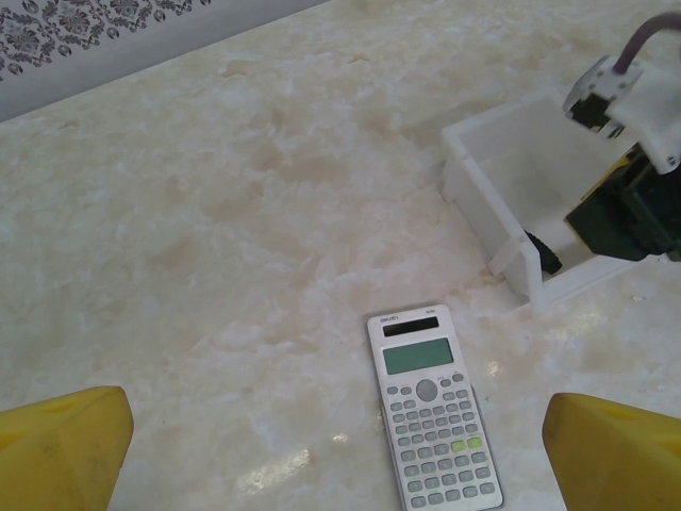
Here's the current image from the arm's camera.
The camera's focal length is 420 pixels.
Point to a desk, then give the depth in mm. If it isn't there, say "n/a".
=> (213, 213), 456 mm
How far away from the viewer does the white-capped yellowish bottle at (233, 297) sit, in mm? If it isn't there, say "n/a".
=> n/a
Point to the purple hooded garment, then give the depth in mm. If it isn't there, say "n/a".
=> n/a
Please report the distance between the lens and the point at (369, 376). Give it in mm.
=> 384 mm
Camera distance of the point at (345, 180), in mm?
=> 461 mm
